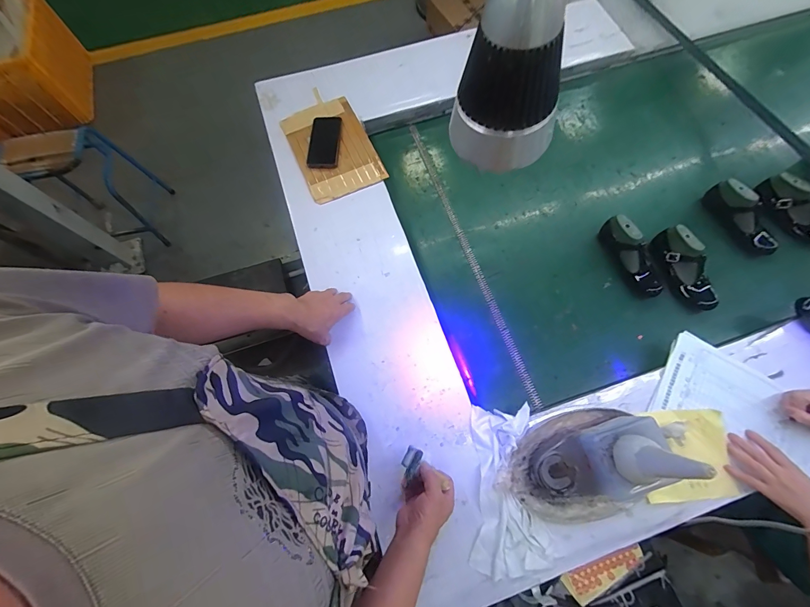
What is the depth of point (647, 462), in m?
0.500
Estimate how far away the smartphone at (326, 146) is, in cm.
92.5
